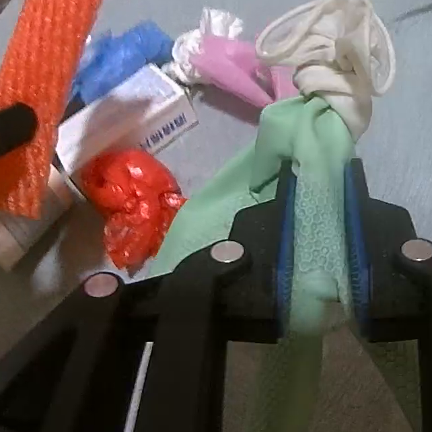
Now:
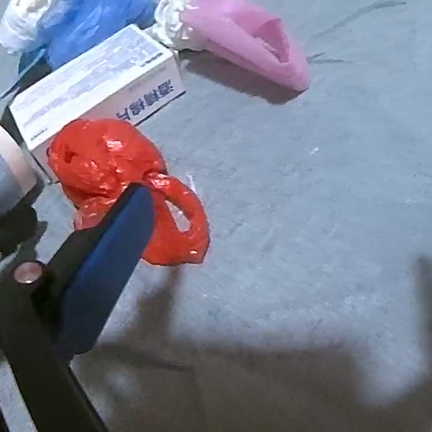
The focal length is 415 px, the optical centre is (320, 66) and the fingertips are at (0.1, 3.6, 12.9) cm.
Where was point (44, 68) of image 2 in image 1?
[78, 104]
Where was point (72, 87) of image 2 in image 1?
[102, 121]
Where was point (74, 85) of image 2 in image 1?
[103, 120]
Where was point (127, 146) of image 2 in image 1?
[146, 172]
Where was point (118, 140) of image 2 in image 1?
[139, 167]
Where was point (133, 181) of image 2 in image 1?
[151, 201]
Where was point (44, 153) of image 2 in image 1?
[80, 178]
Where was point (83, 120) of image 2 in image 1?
[111, 150]
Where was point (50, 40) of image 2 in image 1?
[82, 79]
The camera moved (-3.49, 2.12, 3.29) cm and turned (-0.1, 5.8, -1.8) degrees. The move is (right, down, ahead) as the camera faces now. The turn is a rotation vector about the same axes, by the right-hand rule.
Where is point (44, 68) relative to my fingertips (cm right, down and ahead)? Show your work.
In image 1: (78, 104)
Lens distortion: too large to triangulate
Depth ~ 25.3 cm
Right of the camera ~ -20.2 cm
Down from the camera ~ 0.2 cm
From the fingertips = (right, down, depth) - fingertips = (-20.2, 0.2, 25.3) - (0.1, 3.6, 12.9) = (-20.3, -3.4, 12.4) cm
Between the fingers? no
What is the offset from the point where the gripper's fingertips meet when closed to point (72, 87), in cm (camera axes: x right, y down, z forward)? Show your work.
In image 1: (102, 121)
Lens distortion: too large to triangulate
Depth ~ 20.8 cm
Right of the camera ~ -14.3 cm
Down from the camera ~ 1.2 cm
From the fingertips = (right, down, depth) - fingertips = (-14.3, 1.2, 20.8) - (0.1, 3.6, 12.9) = (-14.4, -2.4, 7.9) cm
Between the fingers? no
